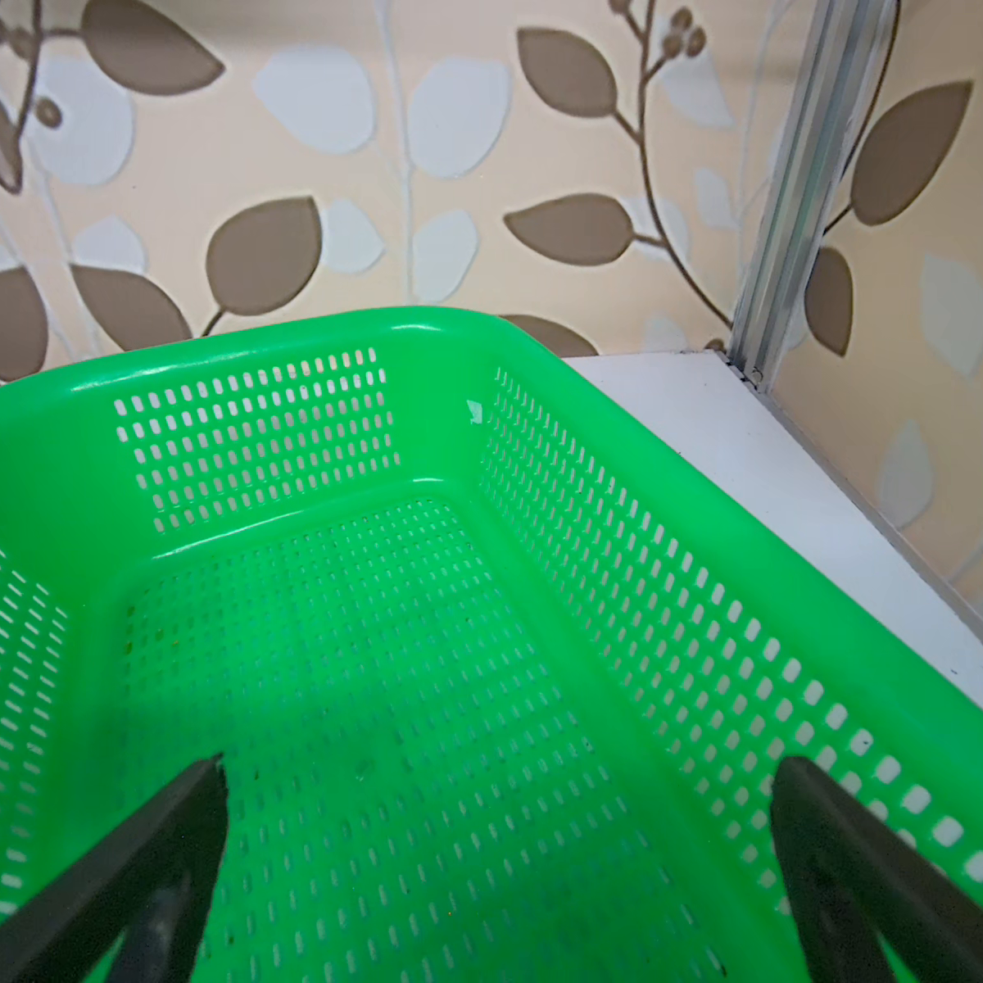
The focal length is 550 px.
How far must the arm move sideways so the gripper is aligned with the green basket located at (x=334, y=550)? Tell me briefly.

Just about 0.089 m to the left.

Robot self-check: advance 0.4 m in gripper direction; still short of the green basket located at (x=334, y=550)? Write 1 for yes and 0 for no.

0

